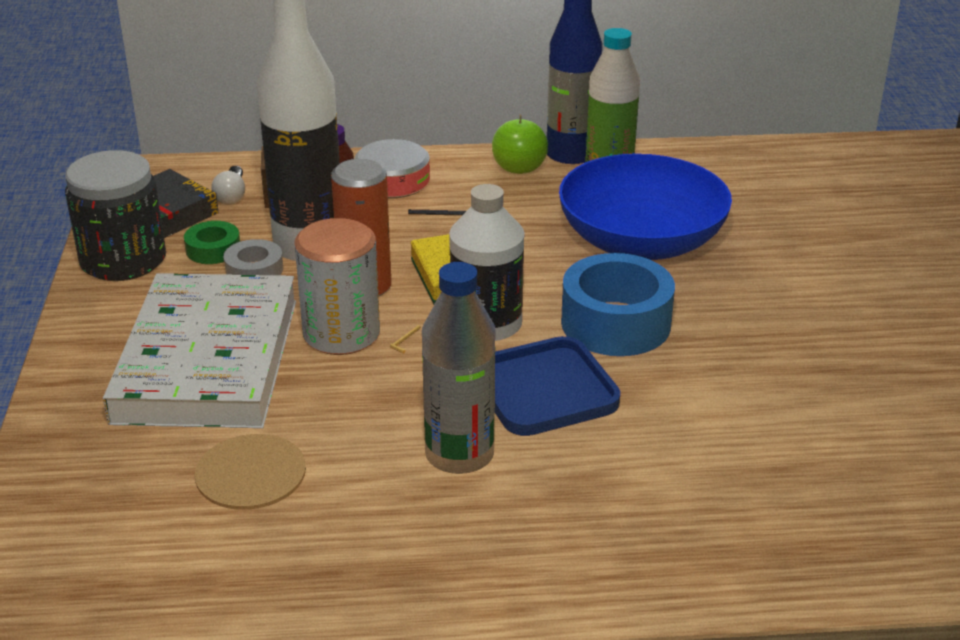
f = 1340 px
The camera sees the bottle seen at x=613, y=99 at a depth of 1.5 meters.
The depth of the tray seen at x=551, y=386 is 1.2 meters.
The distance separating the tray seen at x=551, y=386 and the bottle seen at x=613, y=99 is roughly 0.4 meters.
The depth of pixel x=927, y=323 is 1.3 meters.
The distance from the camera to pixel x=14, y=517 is 1.1 meters.
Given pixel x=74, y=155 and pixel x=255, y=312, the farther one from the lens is pixel x=74, y=155.
